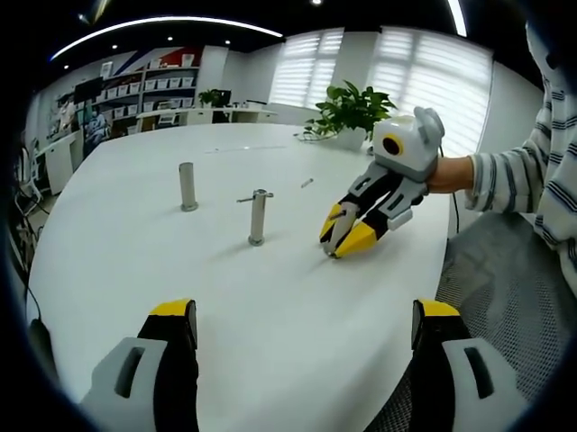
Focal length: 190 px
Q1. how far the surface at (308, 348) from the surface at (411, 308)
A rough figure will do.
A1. 13 cm

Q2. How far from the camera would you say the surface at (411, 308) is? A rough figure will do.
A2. 17 cm

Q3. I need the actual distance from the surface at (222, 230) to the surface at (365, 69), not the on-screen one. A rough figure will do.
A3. 310 cm

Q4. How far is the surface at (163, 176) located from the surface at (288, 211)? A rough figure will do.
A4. 26 cm

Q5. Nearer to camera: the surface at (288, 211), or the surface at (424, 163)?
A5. The surface at (424, 163)

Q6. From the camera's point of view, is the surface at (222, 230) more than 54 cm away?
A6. No

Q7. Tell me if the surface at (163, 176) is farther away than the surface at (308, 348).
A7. Yes

